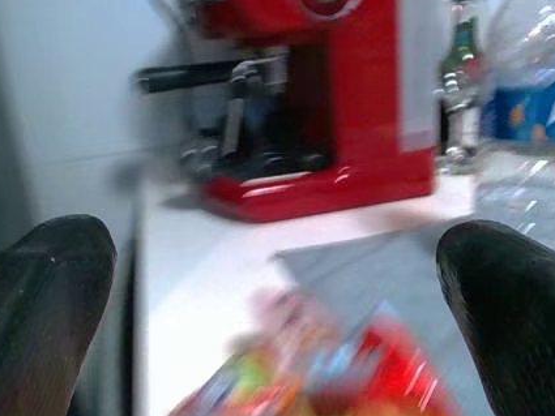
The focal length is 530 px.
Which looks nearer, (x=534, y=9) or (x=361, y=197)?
(x=534, y=9)

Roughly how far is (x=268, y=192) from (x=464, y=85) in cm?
29.9

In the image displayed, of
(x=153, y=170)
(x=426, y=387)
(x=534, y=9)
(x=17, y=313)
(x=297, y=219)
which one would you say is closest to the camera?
(x=17, y=313)

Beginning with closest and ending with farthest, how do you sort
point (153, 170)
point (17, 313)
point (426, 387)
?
point (17, 313) → point (426, 387) → point (153, 170)

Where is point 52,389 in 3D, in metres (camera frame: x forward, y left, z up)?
(0.071, 0.031, -0.025)

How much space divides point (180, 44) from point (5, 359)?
637 mm

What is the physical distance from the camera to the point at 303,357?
24.5cm

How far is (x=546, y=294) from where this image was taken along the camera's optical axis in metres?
0.074

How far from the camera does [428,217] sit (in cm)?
51.7

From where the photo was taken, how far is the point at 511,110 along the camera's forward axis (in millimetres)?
342

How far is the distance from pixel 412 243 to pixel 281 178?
0.146 metres

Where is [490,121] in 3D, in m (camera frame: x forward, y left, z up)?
(0.355, -0.139, 0.057)

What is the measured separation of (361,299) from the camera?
38.1 centimetres

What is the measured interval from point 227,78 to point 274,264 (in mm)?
231

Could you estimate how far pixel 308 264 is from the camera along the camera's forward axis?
17.29 inches

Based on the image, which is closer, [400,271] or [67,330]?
[67,330]

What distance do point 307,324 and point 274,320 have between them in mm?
24

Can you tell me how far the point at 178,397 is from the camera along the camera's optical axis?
291 millimetres

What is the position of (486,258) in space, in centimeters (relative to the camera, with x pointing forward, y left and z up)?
(8.8, -3.3, -0.8)

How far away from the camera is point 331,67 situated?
524 millimetres

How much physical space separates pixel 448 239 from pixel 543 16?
11.57 inches

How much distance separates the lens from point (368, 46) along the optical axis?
517 mm
